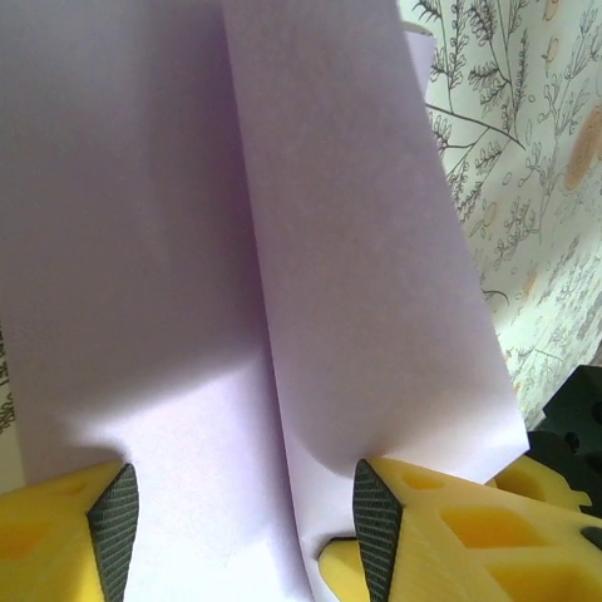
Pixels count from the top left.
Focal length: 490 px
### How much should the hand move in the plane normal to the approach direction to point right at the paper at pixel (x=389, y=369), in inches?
1.0 inches to the right; 0.9 inches up

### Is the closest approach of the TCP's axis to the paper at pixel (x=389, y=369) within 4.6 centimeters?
yes

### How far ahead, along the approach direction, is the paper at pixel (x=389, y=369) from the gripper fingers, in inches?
0.2 inches

